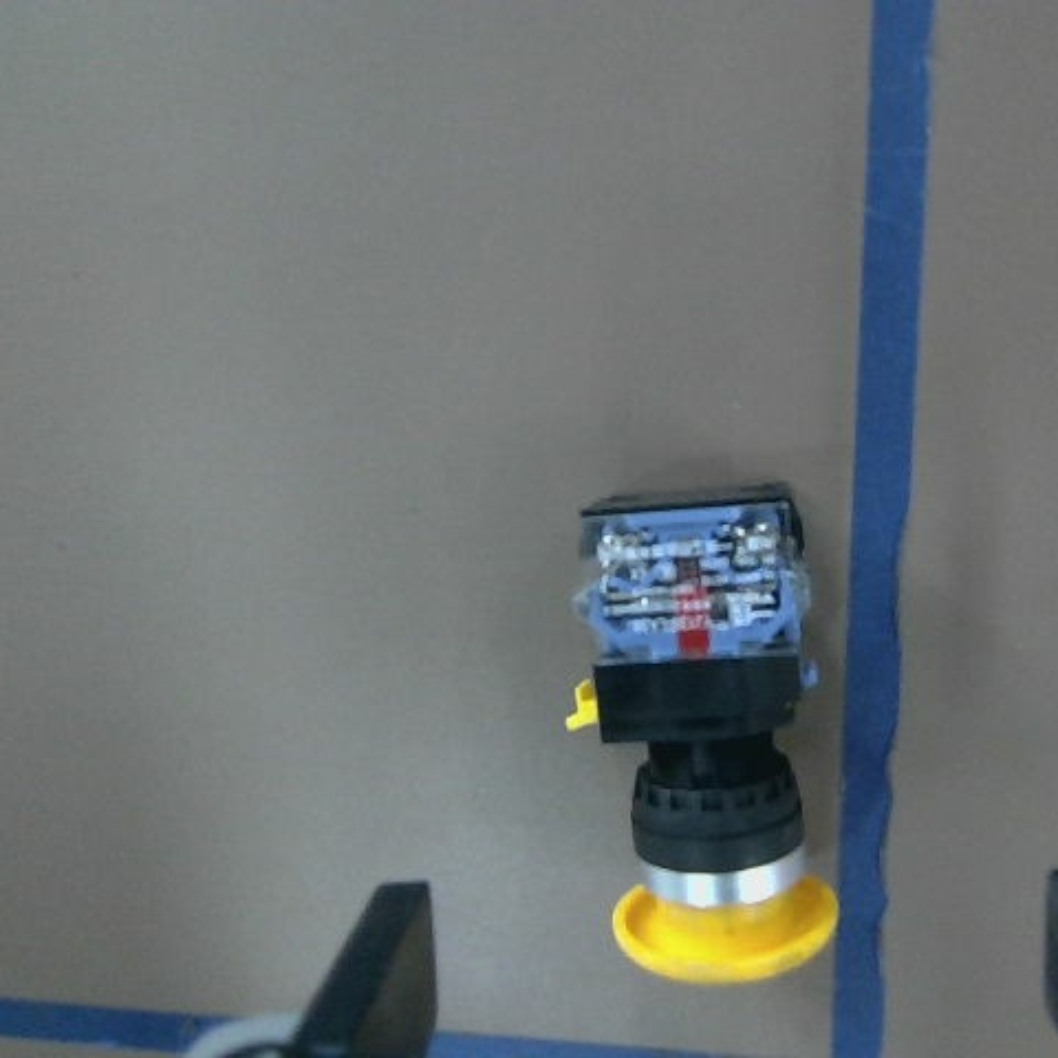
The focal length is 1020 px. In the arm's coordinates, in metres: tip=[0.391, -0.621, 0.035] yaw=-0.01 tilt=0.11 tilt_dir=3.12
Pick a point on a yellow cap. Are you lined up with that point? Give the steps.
Yellow cap: pixel (737, 942)
Spot straight below the gripper: (733, 894)
Offset right in the image: about 0.000 m
Offset up in the image: about -0.009 m
Image right, in the arm's axes = (cos(yaw), sin(yaw)) = (cos(-0.01), sin(-0.01)) = (1.000, -0.010)
Image up, in the arm's axes = (-sin(yaw), cos(yaw)) = (0.010, 1.000)
Move = offset right * image right + offset up * image up = 0.000 * (1.000, -0.010) + (-0.009) * (0.010, 1.000) = (0.000, -0.009) m
Target = tip + move = (0.391, -0.621) + (0.000, -0.009) = (0.391, -0.630) m
Distance to move = sqrt(0.000^2 + (-0.009)^2) = 0.009 m
Lined up (within 0.02 m)? 0.009 < 0.02, so yes
